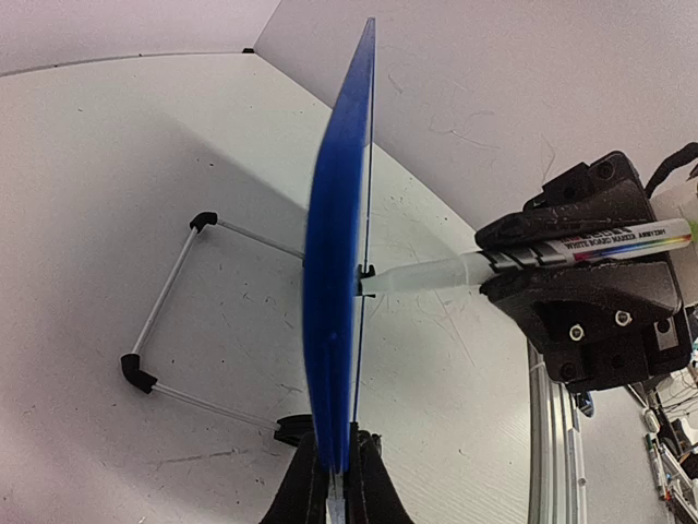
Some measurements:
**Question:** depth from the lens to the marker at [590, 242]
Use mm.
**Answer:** 98

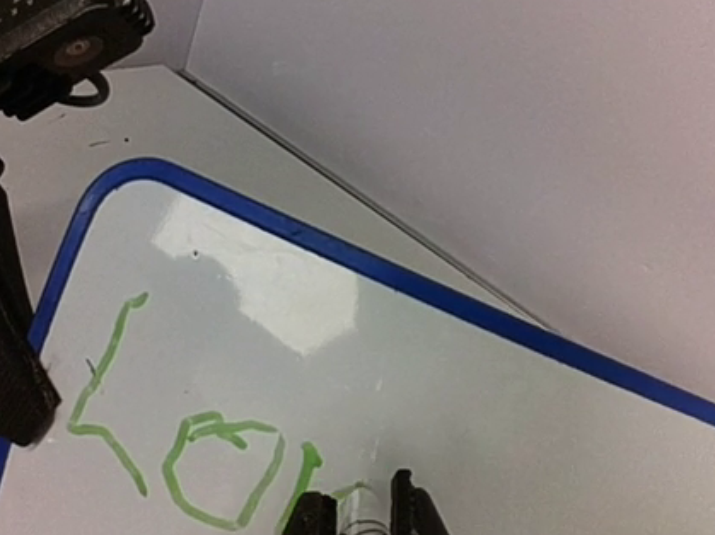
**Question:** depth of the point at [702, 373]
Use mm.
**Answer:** 486

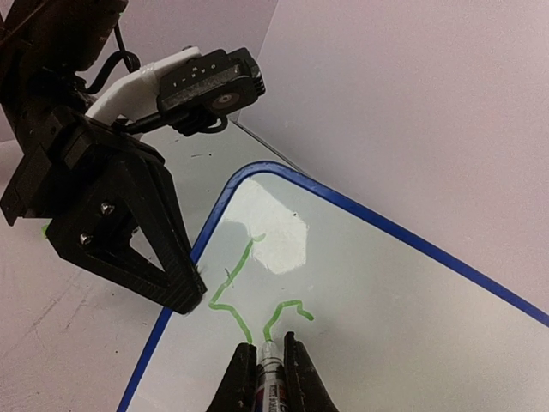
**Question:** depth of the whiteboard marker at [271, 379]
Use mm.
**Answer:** 73

